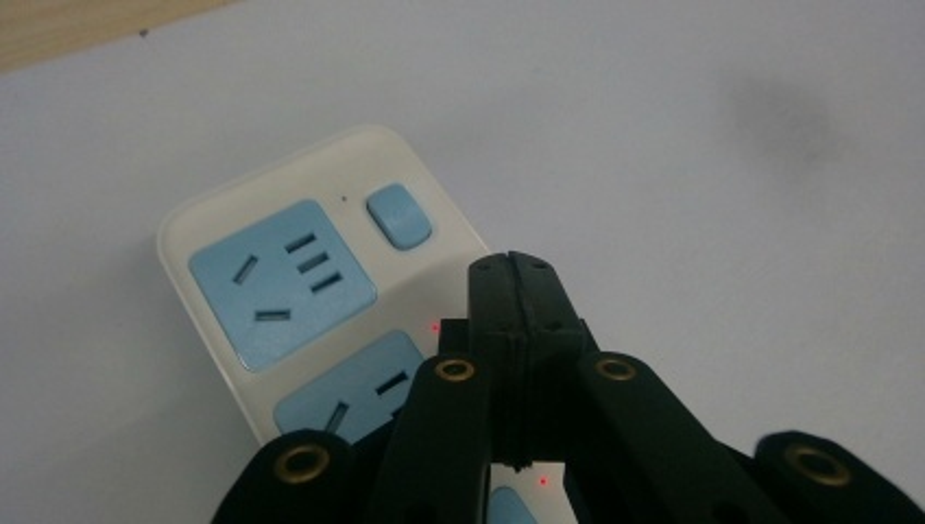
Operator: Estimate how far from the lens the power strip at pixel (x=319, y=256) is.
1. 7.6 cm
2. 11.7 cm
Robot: 2
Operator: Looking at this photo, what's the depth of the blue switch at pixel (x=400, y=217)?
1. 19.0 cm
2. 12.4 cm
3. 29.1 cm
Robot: 2
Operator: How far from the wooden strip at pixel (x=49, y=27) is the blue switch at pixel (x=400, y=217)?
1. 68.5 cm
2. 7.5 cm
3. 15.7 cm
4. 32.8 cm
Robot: 3
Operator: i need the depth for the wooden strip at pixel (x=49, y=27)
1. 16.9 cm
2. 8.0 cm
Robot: 1
